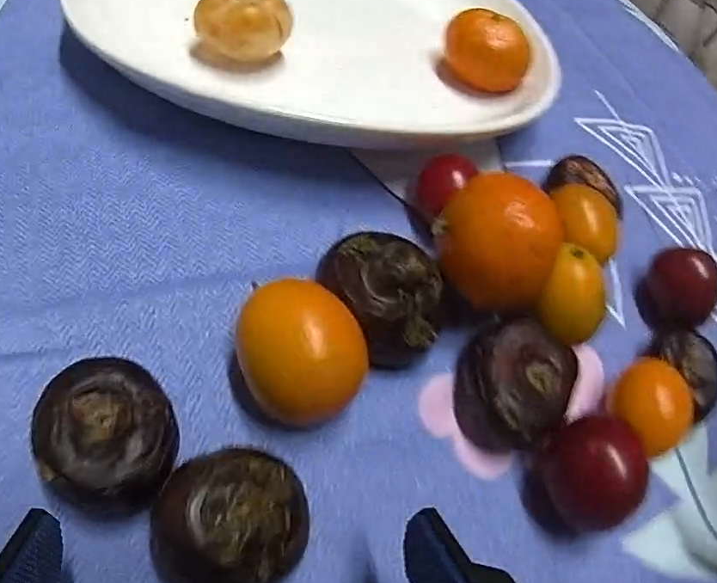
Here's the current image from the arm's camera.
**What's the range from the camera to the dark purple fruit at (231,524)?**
11.1 cm

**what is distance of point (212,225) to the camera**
18.1 cm

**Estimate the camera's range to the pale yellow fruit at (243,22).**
19.8 cm

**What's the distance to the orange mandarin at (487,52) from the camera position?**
23.2 cm

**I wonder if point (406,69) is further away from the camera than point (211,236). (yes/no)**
yes

